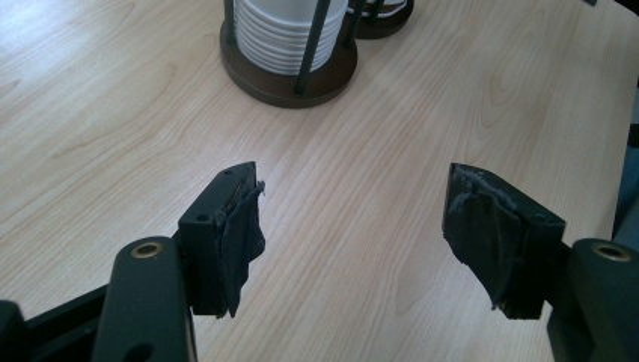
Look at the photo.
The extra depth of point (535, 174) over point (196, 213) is 18.9cm.
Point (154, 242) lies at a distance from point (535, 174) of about 28.8cm.
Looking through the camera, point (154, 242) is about 7.1cm away.
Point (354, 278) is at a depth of 19.9cm.
